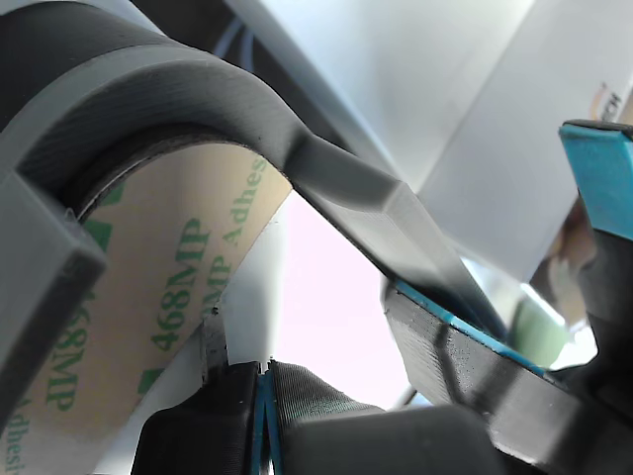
Question: Check whether the distance from the camera to pixel <196, 215> is below 0.2m. Answer yes or no.
Answer: yes

Question: How distant is pixel <422, 53> from pixel <566, 325>?
Answer: 0.186m

Question: Please compare pixel <189, 82> and pixel <422, 53> and say which is nearer to the camera.
Answer: pixel <189, 82>

Question: Camera-to-pixel <380, 293> range?
Answer: 0.152m

Question: Does pixel <329, 57> lie farther from the camera than pixel <566, 325>? Answer yes or no.
Answer: no

